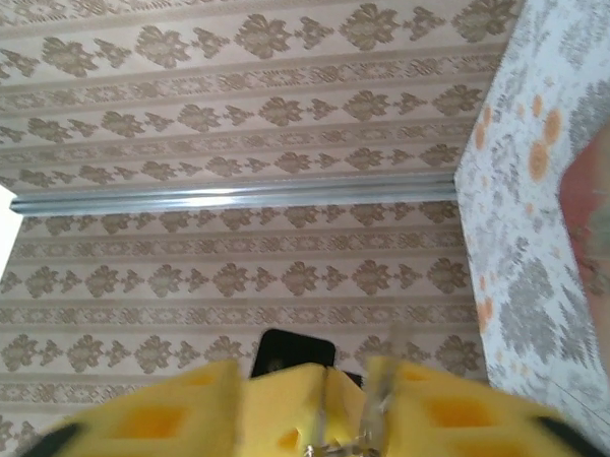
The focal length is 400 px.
1. Is the point at (353,301) or the point at (302,105) the nearer one? Answer in a sentence.
From the camera's viewpoint, the closer of the point at (353,301) and the point at (302,105) is the point at (302,105).
2. Camera distance of the point at (363,142)? Roughly is fine. Answer in a sentence.
Relative to the camera, the point at (363,142) sits at a depth of 70 cm.
3. Farther one, the point at (164,184) or the point at (492,68)? Answer in a sentence.
Between the point at (164,184) and the point at (492,68), the one lying at greater depth is the point at (164,184).
4. is the point at (9,121) more distant from the lens than the point at (575,402)
Reply YES or NO.
YES.
5. Checking: how far is the point at (9,121) from the point at (575,402)? Roughly is fine. Answer in a sentence.
Measured point to point, the point at (9,121) and the point at (575,402) are 87 cm apart.
